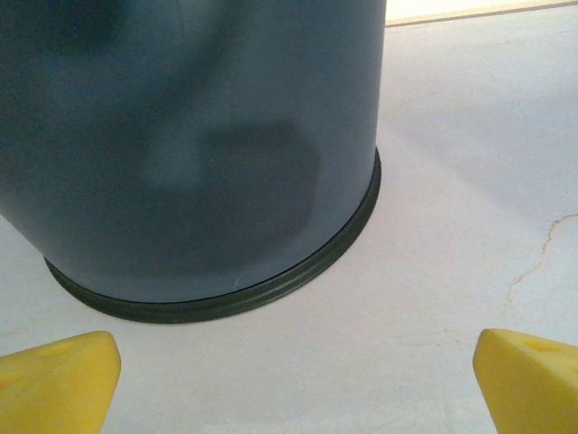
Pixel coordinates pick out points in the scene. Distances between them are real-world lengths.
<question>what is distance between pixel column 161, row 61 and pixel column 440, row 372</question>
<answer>roughly 15.6 cm</answer>
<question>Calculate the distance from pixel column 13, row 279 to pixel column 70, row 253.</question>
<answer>roughly 9.5 cm</answer>
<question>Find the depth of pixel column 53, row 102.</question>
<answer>roughly 9.6 cm</answer>
